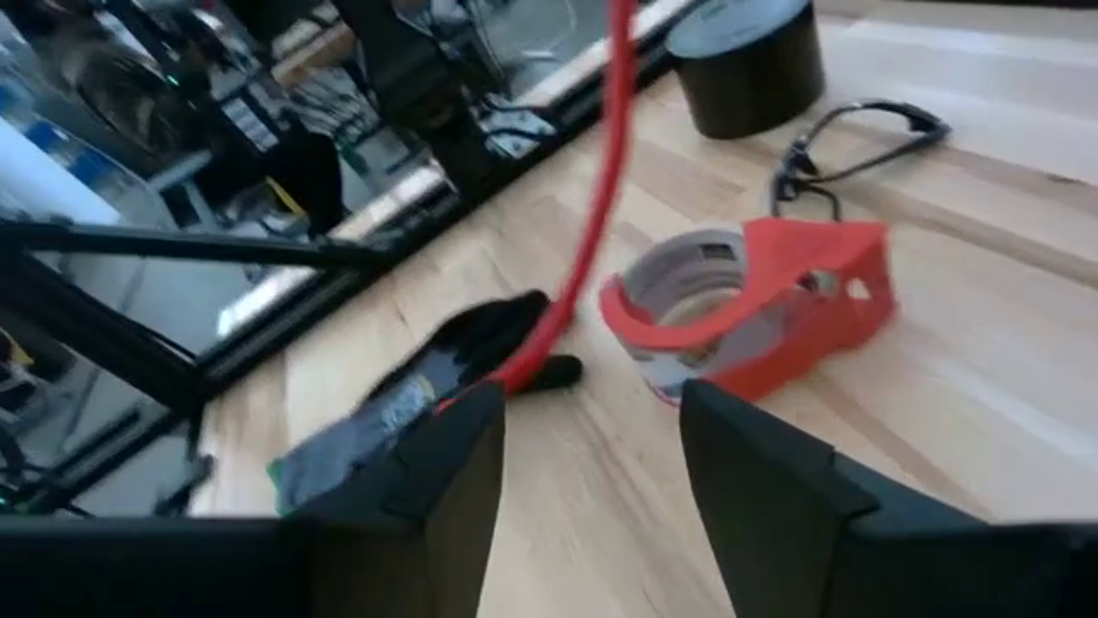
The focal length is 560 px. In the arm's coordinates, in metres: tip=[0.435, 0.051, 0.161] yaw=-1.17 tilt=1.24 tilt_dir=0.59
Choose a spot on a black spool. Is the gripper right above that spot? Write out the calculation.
Black spool: at (745, 42)
Going straight down, the gripper lands: below the image
Error right in the image ≈ 0.094 m
Error up in the image ≈ 0.336 m
Image right, in the arm's axes = (cos(yaw), sin(yaw)) = (cos(-1.17), sin(-1.17)) = (0.390, -0.921)
Image up, in the arm's axes = (-sin(yaw), cos(yaw)) = (0.921, 0.390)
Move = error right * image right + error up * image up = 0.094 * (0.390, -0.921) + 0.336 * (0.921, 0.390) = (0.346, 0.044) m
New position = tip + move = (0.435, 0.051) + (0.346, 0.044) = (0.781, 0.095) m
Distance to move = sqrt(0.346^2 + 0.044^2) = 0.349 m
Lined up (within 0.02 m)? 0.349 >= 0.02, so no
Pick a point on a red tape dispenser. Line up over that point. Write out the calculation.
Red tape dispenser: at (733, 308)
Going straight down, the gripper lands: below the image
Error right in the image ≈ 0.025 m
Error up in the image ≈ 0.115 m
Image right, in the arm's axes = (cos(yaw), sin(yaw)) = (cos(-1.17), sin(-1.17)) = (0.390, -0.921)
Image up, in the arm's axes = (-sin(yaw), cos(yaw)) = (0.921, 0.390)
Move = error right * image right + error up * image up = 0.025 * (0.390, -0.921) + 0.115 * (0.921, 0.390) = (0.116, 0.022) m
New position = tip + move = (0.435, 0.051) + (0.116, 0.022) = (0.551, 0.073) m
Distance to move = sqrt(0.116^2 + 0.022^2) = 0.118 m
Lined up before the move (within 0.02 m)? 0.118 >= 0.02, so no
